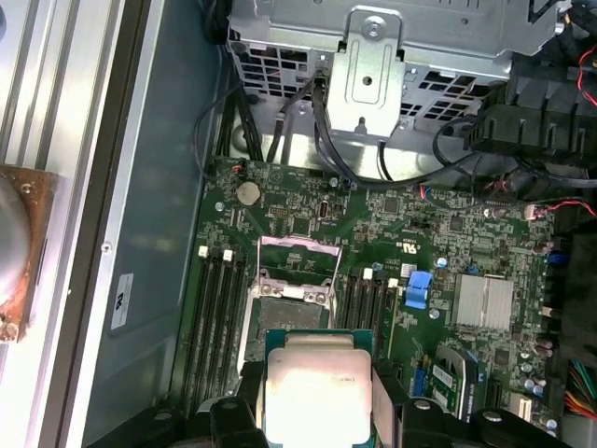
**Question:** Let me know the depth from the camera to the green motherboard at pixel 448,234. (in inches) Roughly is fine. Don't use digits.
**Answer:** Twelve inches.

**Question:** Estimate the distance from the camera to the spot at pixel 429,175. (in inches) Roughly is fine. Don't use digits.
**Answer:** Twelve inches.

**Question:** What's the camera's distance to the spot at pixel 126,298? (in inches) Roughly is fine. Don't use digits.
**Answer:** Eight inches.

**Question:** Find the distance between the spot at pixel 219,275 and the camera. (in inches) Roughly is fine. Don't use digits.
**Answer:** Twelve inches.

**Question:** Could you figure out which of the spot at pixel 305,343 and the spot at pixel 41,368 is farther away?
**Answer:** The spot at pixel 41,368.

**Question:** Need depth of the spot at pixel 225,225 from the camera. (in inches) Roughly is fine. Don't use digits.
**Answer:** Thirteen inches.

